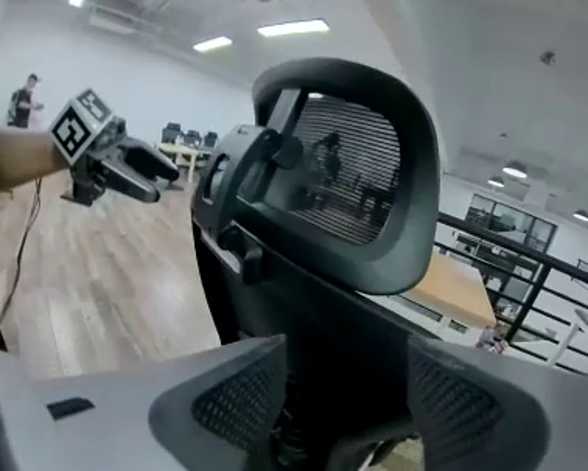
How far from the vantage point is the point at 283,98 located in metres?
0.236

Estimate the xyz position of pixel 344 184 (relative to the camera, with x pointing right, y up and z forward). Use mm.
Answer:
(48, 49, 218)

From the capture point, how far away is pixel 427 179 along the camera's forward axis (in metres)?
0.179

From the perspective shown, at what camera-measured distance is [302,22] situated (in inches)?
93.47

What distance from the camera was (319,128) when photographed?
8.85 inches

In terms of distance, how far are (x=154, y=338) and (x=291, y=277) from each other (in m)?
1.410

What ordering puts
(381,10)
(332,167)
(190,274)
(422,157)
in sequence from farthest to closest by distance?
(190,274) → (381,10) → (332,167) → (422,157)

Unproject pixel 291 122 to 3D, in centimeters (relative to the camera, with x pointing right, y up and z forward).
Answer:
(-0.6, 11.8, 23.2)

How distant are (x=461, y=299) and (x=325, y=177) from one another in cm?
90.1

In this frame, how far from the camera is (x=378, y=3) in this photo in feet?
3.157

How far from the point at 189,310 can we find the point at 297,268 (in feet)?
5.204

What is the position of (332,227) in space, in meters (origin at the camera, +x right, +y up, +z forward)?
(0.037, 0.007, 0.229)

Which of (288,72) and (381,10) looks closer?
(288,72)

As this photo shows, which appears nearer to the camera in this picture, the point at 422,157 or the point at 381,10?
the point at 422,157

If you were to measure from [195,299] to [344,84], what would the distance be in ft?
5.797

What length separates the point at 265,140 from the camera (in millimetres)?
212

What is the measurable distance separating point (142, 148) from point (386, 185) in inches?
15.19

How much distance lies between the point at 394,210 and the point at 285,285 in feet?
0.428

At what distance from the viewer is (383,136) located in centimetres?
18.9

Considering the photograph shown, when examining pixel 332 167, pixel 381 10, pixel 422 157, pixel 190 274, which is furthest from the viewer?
pixel 190 274

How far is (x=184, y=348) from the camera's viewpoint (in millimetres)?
1243

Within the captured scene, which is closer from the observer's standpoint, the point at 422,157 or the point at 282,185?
the point at 422,157

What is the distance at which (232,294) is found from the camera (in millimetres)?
438
